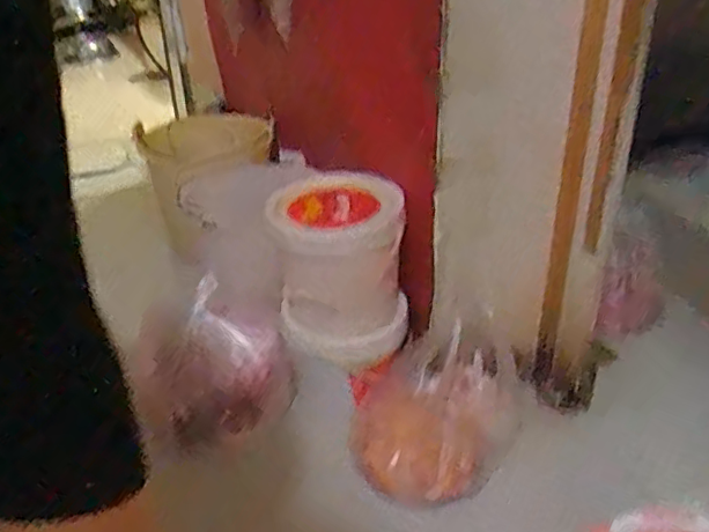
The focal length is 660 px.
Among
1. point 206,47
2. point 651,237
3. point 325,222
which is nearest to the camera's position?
point 325,222

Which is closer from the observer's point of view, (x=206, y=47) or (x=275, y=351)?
(x=275, y=351)

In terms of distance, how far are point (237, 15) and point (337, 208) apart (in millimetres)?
825

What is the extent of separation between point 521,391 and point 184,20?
1.524 m

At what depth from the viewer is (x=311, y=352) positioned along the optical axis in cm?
122.7

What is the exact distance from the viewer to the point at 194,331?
1238 mm

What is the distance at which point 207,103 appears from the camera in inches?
87.56

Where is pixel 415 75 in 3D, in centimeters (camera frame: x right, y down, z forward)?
(9.7, -30.3, 105.0)

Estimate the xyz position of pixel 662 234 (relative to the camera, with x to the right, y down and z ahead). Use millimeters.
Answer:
(704, -73, 1521)

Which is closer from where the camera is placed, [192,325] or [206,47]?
[192,325]

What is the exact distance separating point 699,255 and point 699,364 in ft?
0.843

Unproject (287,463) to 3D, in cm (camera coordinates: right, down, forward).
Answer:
(-12.2, 35.7, 118.6)

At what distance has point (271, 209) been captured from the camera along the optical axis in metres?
1.178

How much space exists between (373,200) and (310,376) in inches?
13.59

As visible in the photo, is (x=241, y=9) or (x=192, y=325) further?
(x=241, y=9)

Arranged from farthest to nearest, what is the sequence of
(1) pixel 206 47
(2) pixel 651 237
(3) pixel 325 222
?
(1) pixel 206 47 > (2) pixel 651 237 > (3) pixel 325 222

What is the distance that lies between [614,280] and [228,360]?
846 mm

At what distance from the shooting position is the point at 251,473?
118.0cm

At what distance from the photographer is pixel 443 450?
3.801 ft

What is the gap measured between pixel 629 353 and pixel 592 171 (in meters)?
0.657

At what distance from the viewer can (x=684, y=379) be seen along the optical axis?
153.0cm

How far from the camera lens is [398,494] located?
3.751 feet

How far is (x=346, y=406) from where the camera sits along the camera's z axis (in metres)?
1.201
